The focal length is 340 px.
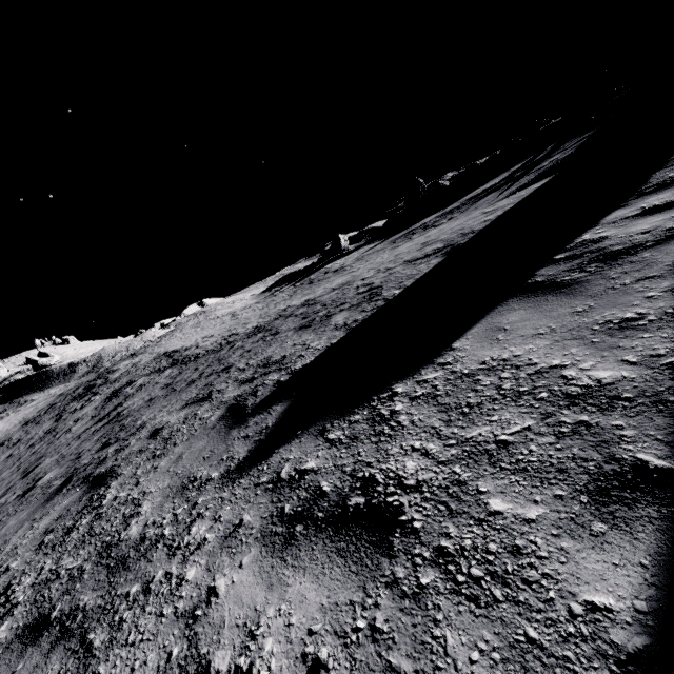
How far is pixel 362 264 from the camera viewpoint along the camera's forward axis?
2125 centimetres

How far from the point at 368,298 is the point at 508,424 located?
6.05m

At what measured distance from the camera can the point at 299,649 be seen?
4.85 feet

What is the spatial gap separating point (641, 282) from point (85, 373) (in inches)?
2275

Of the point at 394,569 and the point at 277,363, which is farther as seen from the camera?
the point at 277,363

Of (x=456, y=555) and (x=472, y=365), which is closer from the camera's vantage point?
(x=456, y=555)

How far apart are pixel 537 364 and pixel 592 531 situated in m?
1.32

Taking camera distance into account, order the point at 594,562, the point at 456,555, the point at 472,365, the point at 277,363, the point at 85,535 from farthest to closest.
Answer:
1. the point at 277,363
2. the point at 85,535
3. the point at 472,365
4. the point at 456,555
5. the point at 594,562

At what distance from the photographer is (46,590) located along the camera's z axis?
9.97 feet

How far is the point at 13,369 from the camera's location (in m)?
71.1

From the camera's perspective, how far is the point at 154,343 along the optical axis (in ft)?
116

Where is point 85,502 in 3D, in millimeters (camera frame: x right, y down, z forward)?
(-3497, 2309, 4691)

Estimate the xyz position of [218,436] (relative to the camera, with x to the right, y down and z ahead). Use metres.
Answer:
(-1.56, 1.31, 4.43)

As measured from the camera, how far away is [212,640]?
173cm

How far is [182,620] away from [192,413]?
186 inches

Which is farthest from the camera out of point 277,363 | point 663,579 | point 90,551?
point 277,363

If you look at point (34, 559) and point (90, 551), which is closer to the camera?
point (90, 551)

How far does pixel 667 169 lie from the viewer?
5051 mm

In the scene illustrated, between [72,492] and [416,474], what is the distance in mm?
6170

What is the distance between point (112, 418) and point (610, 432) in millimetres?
14086

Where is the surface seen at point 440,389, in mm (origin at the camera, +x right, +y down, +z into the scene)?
(856, 430, 2781)

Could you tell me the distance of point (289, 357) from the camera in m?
6.52

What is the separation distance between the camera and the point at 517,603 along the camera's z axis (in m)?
1.23
